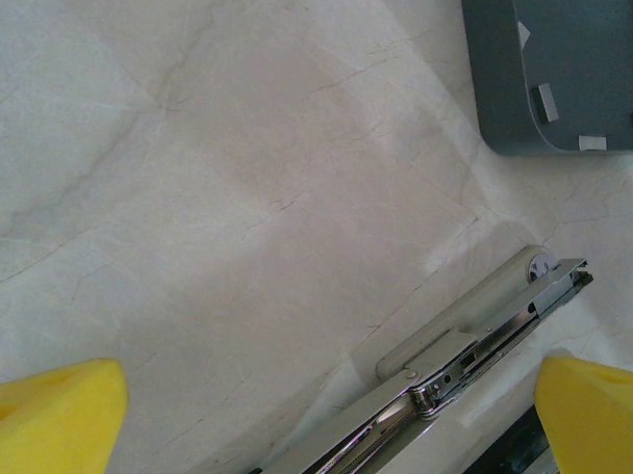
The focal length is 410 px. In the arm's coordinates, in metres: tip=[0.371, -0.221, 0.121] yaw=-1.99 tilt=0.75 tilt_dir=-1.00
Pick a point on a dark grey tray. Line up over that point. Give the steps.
Dark grey tray: at (583, 37)
Going straight down, the gripper lands at: (225, 336)
Offset right in the picture ~ 0.275 m
Offset up in the picture ~ 0.218 m
Picture right, in the arm's axes = (cos(yaw), sin(yaw)) = (cos(-1.99), sin(-1.99)) = (-0.407, -0.913)
Picture up, in the arm's axes = (-sin(yaw), cos(yaw)) = (0.913, -0.407)
Move = offset right * picture right + offset up * picture up = 0.275 * (-0.407, -0.913) + 0.218 * (0.913, -0.407) = (0.087, -0.340) m
Goal = tip + move = (0.371, -0.221) + (0.087, -0.340) = (0.458, -0.561) m
Distance to move = sqrt(0.087**2 + (-0.340)**2) = 0.351 m
Lined up already (within 0.02 m)? 0.351 >= 0.02, so no
